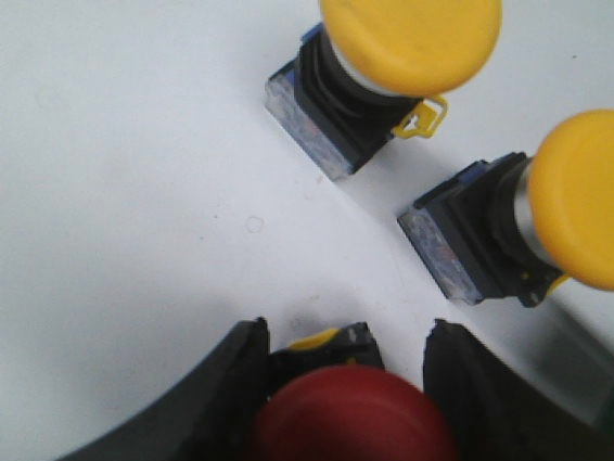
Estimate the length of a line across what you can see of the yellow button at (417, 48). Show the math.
Real size ≈ 3.2 cm
Edge pixels: (337, 48), (493, 48)
Size in the image = 493 − 337 = 156 px
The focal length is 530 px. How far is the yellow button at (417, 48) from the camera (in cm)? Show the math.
Depth = focal length × real size ÷ size in the image = 530 × 3.2 ÷ 156 = 10.9 cm
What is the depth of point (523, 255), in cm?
12.7
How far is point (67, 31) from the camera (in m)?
0.16
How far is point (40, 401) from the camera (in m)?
0.14
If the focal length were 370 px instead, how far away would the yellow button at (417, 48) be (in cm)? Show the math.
Depth = focal length × real size ÷ size in the image = 370 × 3.2 ÷ 156 = 7.6 cm
